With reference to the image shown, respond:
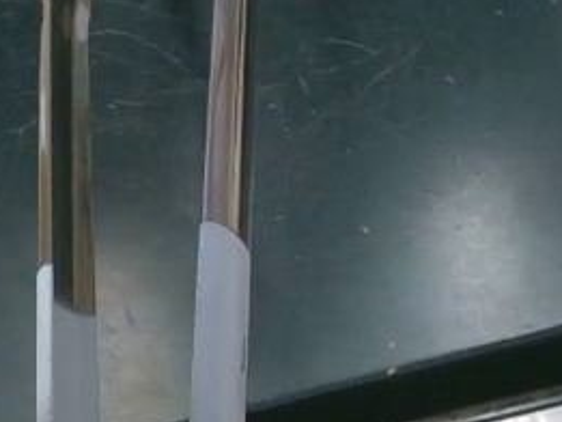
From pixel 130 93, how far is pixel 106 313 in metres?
0.07

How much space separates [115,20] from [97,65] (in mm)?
14

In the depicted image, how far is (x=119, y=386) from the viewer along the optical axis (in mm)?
273

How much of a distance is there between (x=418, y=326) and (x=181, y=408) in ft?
0.24

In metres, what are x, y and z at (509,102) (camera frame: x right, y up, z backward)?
(0.063, 0.029, -0.275)

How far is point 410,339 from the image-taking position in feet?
0.90

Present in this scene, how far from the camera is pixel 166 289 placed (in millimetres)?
274

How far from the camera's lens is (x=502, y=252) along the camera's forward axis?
0.898 feet

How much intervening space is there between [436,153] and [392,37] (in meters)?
0.04

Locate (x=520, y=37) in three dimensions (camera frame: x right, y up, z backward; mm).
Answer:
(65, 47, -275)

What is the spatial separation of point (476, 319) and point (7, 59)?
157 mm

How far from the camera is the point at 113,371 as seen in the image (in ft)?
0.90

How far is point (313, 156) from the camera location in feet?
0.90

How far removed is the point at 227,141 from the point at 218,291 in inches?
0.98

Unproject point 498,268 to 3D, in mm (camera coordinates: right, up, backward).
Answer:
(61, -17, -274)

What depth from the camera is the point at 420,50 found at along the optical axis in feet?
0.90

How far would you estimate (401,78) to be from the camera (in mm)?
275

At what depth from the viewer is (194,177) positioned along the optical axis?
0.902 feet
